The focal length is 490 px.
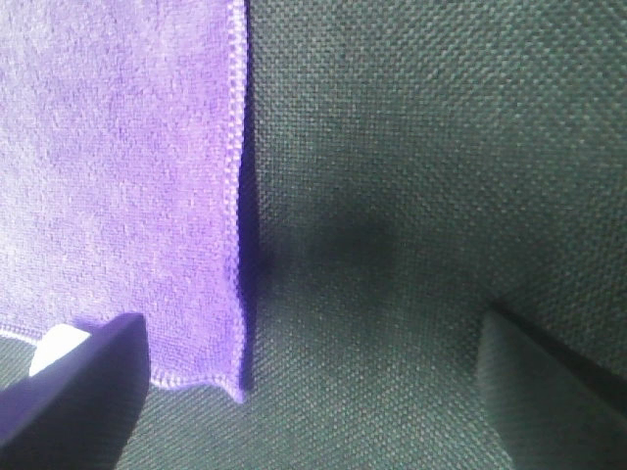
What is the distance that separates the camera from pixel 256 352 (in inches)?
5.70

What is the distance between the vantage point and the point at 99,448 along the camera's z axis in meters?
0.094

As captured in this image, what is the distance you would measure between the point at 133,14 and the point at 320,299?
9.0 centimetres

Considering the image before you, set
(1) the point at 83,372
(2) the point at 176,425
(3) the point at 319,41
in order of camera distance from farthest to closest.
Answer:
(2) the point at 176,425, (3) the point at 319,41, (1) the point at 83,372

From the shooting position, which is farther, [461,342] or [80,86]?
[80,86]

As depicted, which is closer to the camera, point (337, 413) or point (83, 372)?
point (83, 372)

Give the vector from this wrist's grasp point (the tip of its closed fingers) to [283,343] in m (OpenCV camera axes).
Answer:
(-0.009, 0.004, 0.020)

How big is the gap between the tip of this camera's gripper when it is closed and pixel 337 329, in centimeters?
1.3

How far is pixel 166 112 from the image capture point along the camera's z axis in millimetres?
134

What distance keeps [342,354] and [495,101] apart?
2.97 inches

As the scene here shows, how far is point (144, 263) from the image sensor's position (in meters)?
0.152

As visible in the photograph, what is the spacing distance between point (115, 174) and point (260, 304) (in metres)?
0.058

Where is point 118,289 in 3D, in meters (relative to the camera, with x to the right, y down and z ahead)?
(-0.063, 0.023, 0.158)

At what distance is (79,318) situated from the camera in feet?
0.553

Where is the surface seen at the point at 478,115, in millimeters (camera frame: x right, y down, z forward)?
(35, -22, 105)

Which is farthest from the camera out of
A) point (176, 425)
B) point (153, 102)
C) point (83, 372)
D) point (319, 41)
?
point (176, 425)

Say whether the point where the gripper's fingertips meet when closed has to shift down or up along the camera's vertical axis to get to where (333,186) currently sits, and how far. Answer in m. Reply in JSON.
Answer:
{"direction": "up", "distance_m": 0.039}

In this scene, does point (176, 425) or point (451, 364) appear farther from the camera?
point (176, 425)

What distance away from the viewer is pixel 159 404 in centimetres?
16.6

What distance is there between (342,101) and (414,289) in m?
0.049

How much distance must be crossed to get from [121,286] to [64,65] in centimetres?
6.8

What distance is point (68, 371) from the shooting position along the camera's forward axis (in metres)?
0.088

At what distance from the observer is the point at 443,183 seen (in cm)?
11.1

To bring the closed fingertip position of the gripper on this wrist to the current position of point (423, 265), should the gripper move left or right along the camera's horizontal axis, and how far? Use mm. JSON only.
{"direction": "right", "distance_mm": 26}

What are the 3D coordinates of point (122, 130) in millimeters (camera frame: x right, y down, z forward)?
(-54, -25, 141)

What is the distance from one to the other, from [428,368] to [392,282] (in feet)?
0.080

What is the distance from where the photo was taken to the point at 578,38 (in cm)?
9.5
